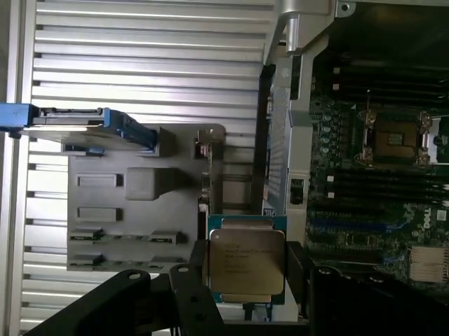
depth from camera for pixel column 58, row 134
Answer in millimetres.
259 millimetres.
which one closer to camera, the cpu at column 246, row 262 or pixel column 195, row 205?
The cpu at column 246, row 262.
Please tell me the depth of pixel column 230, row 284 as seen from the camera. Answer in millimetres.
147 millimetres.
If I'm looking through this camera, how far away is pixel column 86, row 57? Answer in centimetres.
39.0 centimetres.
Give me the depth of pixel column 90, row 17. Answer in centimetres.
38.8 centimetres.
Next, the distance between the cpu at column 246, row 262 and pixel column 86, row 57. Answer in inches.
15.1 inches.
